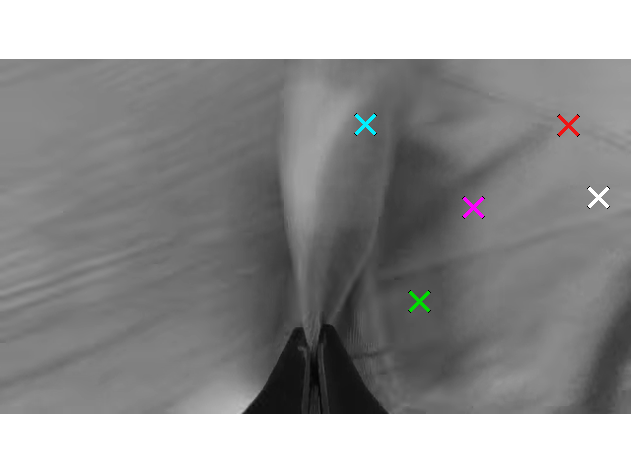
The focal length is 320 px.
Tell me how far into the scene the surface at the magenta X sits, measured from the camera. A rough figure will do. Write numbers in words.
five inches
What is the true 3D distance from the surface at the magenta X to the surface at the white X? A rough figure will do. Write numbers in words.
two inches
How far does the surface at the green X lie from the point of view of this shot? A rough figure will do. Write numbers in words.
five inches
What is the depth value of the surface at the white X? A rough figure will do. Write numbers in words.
five inches
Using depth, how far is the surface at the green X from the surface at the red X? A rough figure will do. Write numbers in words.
four inches
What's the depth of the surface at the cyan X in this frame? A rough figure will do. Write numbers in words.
five inches
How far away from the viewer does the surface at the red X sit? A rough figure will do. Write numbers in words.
five inches
